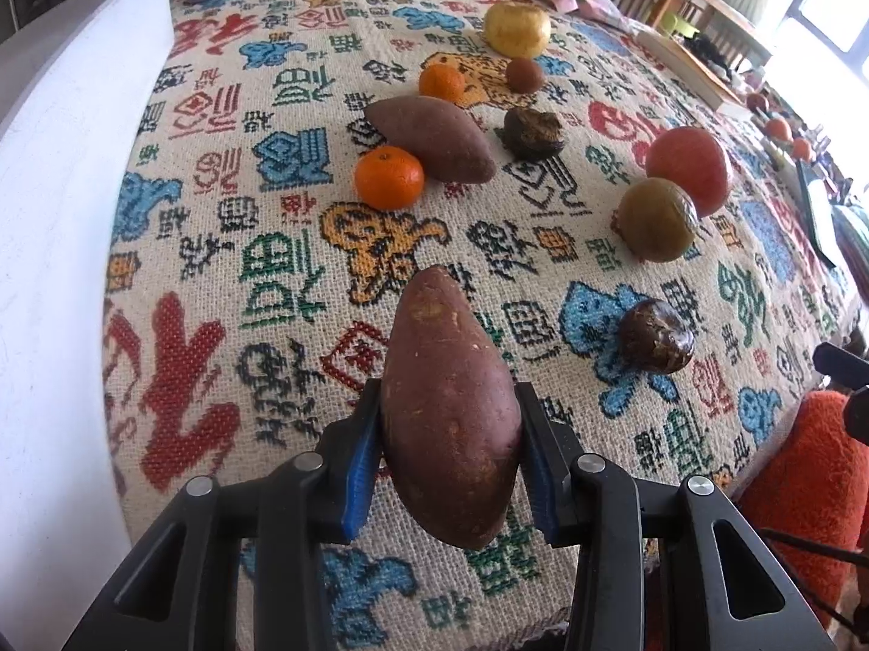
[request] In this image, is the small orange seen at [389, 176] narrower than 2 cm? Return a boolean.
[reply] false
[request] Could you tell me whether the sweet potato seen at [450, 409] would fit into a gap 9.1 cm wide? Return a boolean.
[reply] true
[request] From where this photo was taken, how far away is the wrinkled dark fruit seen at [656, 337]? No need to be exact.
[reply] around 15 cm
